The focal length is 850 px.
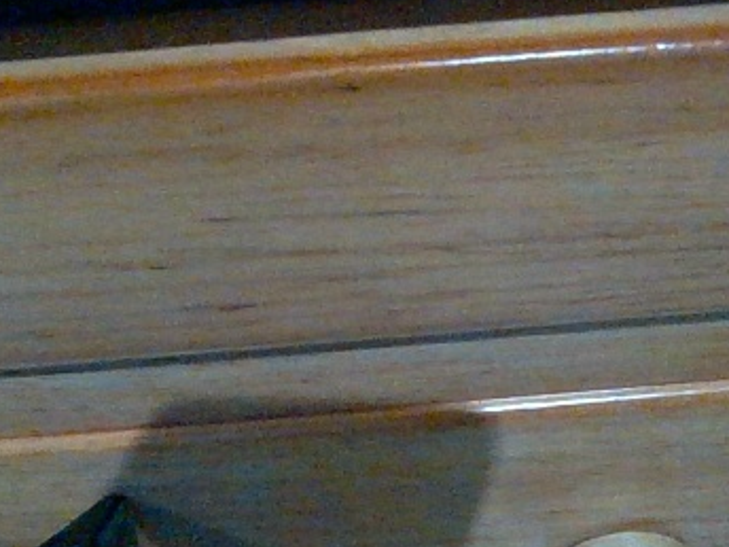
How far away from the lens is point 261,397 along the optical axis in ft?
0.290

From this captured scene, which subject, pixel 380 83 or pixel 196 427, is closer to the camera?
pixel 380 83

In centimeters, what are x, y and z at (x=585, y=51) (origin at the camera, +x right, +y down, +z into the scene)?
(1.7, -1.7, 6.5)

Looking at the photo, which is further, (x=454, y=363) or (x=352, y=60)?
(x=454, y=363)

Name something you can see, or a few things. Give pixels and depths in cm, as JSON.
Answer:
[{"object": "drawer", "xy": [354, 196], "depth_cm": 7.3}]

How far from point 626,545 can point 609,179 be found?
0.175 ft

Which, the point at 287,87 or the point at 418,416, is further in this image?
the point at 418,416

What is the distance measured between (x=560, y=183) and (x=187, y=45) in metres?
0.032

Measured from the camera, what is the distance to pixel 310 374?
8.6 centimetres

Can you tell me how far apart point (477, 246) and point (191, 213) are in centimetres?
2.5

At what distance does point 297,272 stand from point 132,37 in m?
0.024

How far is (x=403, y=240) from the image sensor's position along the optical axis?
0.076 m

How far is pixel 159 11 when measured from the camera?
7.4 centimetres

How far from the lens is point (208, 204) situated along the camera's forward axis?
7.2 cm

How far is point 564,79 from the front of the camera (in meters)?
0.066

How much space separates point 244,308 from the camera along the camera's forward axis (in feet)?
0.263

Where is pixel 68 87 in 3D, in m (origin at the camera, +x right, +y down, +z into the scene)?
(-0.022, -0.014, 0.066)

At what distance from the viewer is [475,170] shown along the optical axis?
7.2 cm
